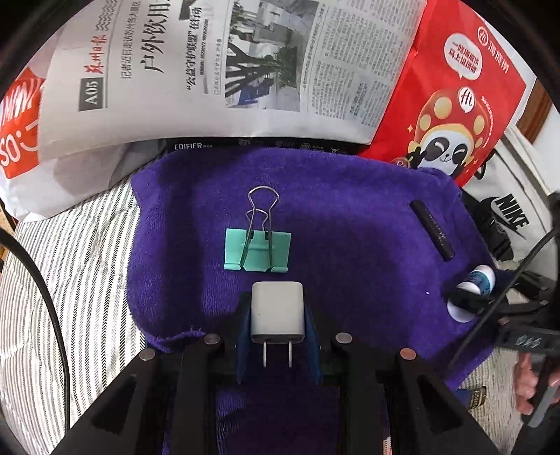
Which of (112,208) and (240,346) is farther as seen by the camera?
(112,208)

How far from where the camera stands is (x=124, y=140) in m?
0.08

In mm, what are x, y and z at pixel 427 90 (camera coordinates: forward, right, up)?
(131, 150, 152)

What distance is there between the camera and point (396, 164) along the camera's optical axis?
210mm

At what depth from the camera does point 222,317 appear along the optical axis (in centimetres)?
11.8

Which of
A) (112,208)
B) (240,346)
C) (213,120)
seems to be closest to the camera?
(240,346)

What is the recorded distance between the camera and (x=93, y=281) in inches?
4.57

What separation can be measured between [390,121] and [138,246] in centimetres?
23.9

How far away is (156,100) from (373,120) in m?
0.19

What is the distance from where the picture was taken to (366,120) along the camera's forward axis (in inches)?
6.67

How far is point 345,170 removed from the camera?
181 mm

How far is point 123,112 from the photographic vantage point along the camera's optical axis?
0.219 feet

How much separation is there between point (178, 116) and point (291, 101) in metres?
0.09

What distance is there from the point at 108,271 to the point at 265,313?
4.84 inches

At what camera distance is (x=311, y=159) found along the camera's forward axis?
0.17 meters

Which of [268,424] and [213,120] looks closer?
[268,424]

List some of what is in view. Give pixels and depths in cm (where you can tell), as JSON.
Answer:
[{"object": "purple towel", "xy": [350, 223], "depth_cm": 17.7}, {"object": "red panda-print bag", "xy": [451, 105]}, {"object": "green binder clip", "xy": [258, 250], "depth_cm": 13.3}, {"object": "white plug adapter", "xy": [277, 312], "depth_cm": 10.0}, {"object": "newspaper", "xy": [217, 70], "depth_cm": 10.2}]

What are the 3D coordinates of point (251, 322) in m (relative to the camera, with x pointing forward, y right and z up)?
(0.098, -0.012, -0.038)
